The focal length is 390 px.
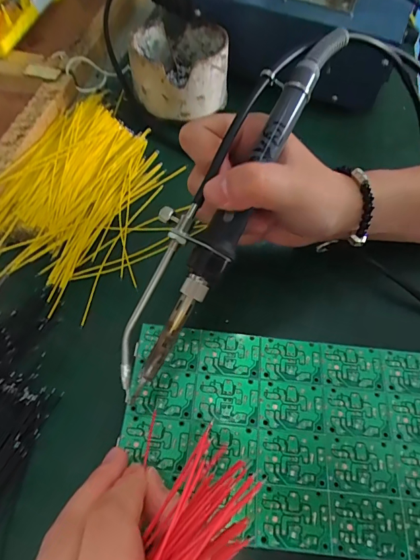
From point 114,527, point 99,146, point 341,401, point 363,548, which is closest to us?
point 114,527

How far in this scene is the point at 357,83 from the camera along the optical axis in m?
0.279

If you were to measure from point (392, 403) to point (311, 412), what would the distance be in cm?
4.6

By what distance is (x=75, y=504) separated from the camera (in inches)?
5.46

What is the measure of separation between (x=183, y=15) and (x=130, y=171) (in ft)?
0.577

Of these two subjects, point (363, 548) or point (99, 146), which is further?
point (99, 146)

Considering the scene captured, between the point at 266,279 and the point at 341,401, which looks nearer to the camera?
the point at 341,401

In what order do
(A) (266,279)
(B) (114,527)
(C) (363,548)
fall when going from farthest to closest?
(A) (266,279) → (C) (363,548) → (B) (114,527)

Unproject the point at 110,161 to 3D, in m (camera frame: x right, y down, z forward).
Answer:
(-0.081, -0.096, 0.313)

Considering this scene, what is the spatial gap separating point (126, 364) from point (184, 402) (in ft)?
0.135

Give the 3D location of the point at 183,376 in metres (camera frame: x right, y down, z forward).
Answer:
(-0.015, 0.053, 0.213)

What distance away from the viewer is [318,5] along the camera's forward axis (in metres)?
0.329

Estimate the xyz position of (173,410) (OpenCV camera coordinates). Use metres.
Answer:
(-0.019, 0.069, 0.204)

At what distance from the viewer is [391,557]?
0.175 m

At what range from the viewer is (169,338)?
0.186 metres

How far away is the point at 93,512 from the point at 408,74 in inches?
11.45

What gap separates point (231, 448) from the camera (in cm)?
19.6

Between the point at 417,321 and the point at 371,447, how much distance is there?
4.10 inches

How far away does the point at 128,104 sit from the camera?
1.171ft

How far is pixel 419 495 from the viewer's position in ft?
0.618

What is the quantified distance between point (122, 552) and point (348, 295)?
0.704 feet

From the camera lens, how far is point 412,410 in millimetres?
209

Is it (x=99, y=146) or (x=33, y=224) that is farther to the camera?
(x=99, y=146)
